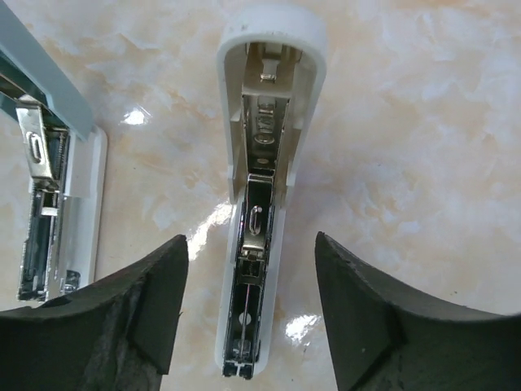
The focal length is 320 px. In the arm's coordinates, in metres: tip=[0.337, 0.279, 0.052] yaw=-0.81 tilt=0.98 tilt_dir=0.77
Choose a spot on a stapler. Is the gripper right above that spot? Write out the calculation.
Stapler: at (63, 146)
Spot straight below the gripper: (252, 241)
Offset right in the image ≈ -0.093 m
Offset up in the image ≈ 0.046 m
Image right, in the arm's axes = (cos(yaw), sin(yaw)) = (cos(-0.81), sin(-0.81)) = (0.689, -0.724)
Image up, in the arm's axes = (-sin(yaw), cos(yaw)) = (0.724, 0.689)
Move = offset right × image right + offset up × image up = -0.093 × (0.689, -0.724) + 0.046 × (0.724, 0.689) = (-0.031, 0.099) m
New position = tip + move = (0.337, 0.279) + (-0.031, 0.099) = (0.306, 0.378) m
Length of the move = √((-0.031)² + 0.099²) = 0.104 m
Lined up (within 0.02 m)? 0.104 ≥ 0.02, so no
